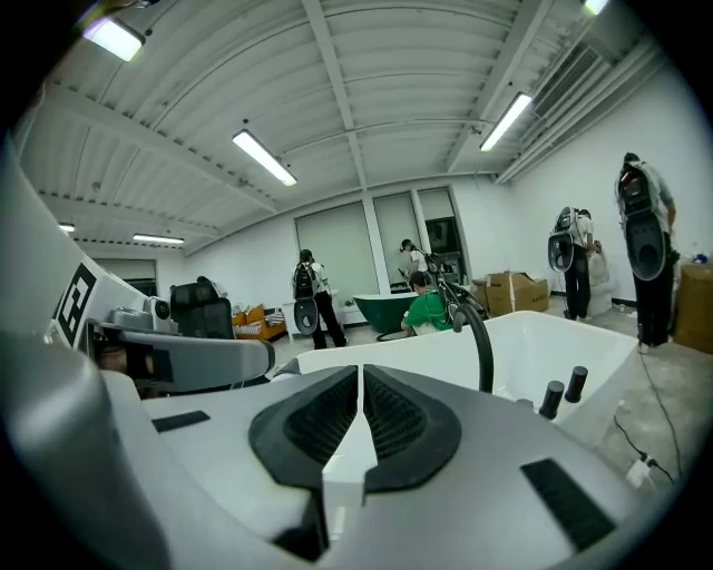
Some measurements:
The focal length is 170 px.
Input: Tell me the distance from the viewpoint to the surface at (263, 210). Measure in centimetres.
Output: ~336.3 centimetres
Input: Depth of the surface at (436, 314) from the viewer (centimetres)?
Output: ~133.5 centimetres
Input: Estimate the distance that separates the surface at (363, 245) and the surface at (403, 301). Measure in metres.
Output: ~1.481 metres
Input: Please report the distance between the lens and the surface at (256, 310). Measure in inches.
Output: ~134.4 inches
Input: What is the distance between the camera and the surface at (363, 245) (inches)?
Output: ~135.4 inches
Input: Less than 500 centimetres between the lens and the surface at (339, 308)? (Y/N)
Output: Y
